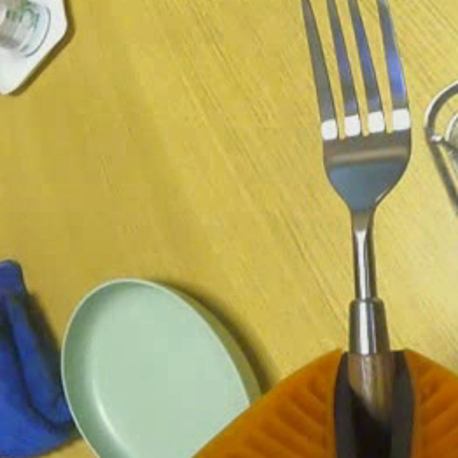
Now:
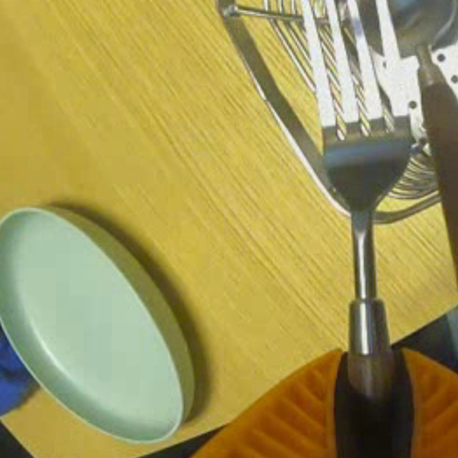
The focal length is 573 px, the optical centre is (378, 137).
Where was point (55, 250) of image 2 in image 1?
[146, 325]
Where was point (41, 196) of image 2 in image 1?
[143, 273]
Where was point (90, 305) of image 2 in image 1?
[168, 380]
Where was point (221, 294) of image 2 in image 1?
hidden
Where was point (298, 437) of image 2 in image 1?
on the gripper
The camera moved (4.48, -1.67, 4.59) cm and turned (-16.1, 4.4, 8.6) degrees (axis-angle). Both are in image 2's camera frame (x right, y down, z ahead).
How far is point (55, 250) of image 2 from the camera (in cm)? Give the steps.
Match in image 1: (146, 325)
Lens distortion: too large to triangulate
Depth by eye ≈ 35.3 cm
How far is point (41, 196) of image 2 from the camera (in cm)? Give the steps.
Match in image 1: (143, 273)
Lens distortion: too large to triangulate
Depth by eye ≈ 36.8 cm
